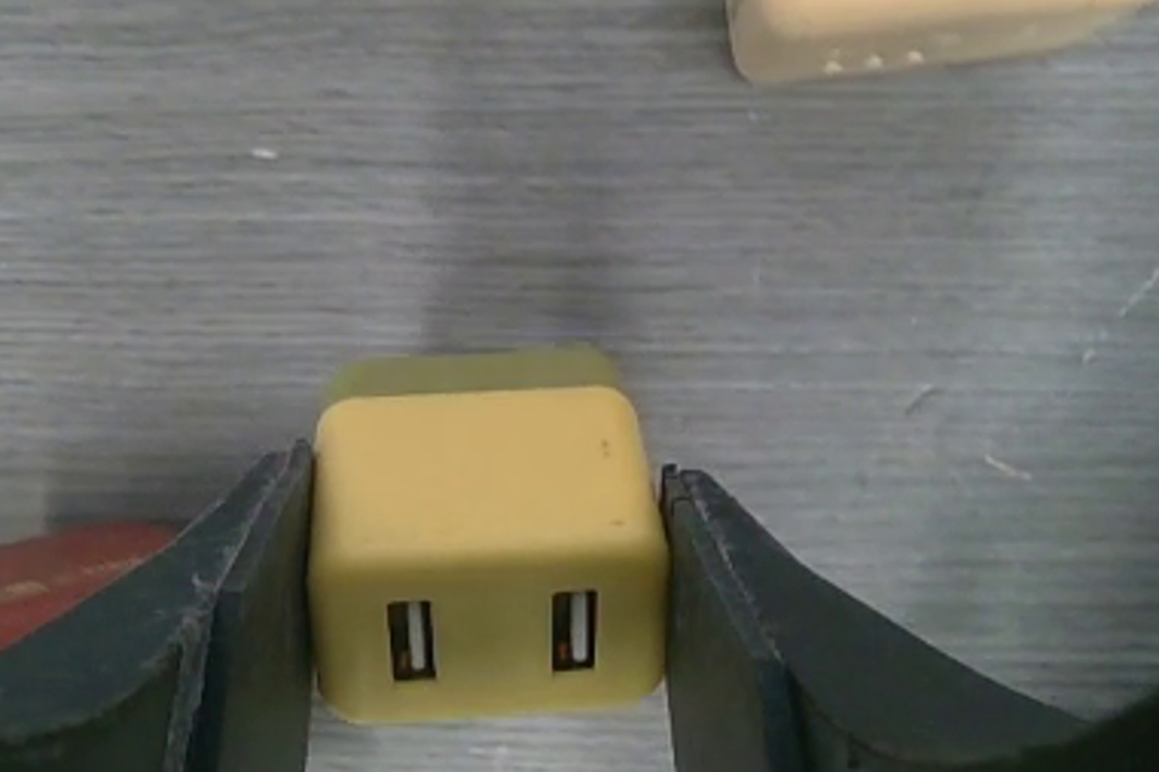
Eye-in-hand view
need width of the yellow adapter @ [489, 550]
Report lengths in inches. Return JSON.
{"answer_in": 1.5}
